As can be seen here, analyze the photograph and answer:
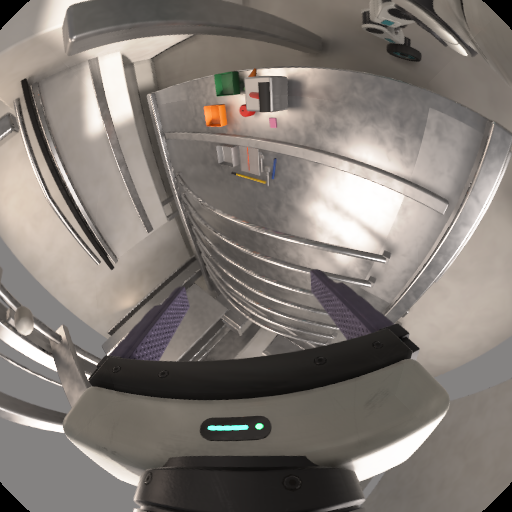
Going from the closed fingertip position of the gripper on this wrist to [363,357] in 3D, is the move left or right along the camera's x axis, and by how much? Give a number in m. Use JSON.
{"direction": "right", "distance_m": 0.046}

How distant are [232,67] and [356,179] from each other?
63.37 inches

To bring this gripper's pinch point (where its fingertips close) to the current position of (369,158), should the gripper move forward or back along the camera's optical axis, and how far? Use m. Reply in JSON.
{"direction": "forward", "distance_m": 0.461}

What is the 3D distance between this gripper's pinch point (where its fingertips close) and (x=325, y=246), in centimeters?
76.6

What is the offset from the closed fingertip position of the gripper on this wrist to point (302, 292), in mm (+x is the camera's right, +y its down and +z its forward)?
(288, 186, 1003)

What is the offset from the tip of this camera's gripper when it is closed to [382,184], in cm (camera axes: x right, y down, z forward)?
(50.7, -31.6, 46.7)

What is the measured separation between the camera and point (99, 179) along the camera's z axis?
1541 mm

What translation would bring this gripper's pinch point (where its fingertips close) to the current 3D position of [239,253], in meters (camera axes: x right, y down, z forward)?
(-0.140, -0.057, 1.631)

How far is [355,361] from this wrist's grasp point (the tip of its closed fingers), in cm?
15.2

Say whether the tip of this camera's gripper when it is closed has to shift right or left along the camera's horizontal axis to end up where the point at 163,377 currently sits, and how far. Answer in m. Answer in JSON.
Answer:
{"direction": "left", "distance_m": 0.027}

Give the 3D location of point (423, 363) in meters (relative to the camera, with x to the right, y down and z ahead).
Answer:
(2.391, 1.535, 1.961)

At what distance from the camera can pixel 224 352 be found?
112.38 inches

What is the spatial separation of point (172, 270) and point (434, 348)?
15.202 ft

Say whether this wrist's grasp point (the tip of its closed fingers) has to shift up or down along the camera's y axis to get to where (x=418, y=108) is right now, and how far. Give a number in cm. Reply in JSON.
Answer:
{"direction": "up", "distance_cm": 53.3}

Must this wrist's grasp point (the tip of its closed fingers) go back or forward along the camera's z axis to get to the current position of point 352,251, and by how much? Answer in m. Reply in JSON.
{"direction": "forward", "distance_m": 0.658}

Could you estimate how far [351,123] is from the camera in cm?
61.9

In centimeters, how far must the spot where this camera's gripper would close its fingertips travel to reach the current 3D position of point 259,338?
363.0

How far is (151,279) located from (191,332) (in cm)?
171.8

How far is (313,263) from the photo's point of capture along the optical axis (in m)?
1.28

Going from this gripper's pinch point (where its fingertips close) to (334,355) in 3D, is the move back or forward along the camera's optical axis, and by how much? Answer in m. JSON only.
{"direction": "back", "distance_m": 0.140}
